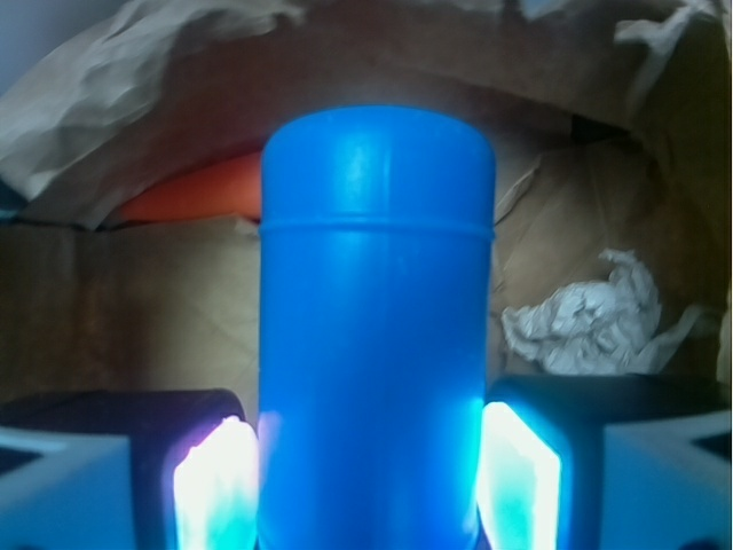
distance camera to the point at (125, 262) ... 7 inches
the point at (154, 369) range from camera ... 7 inches
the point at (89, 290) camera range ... 7 inches
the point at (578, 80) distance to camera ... 4 inches
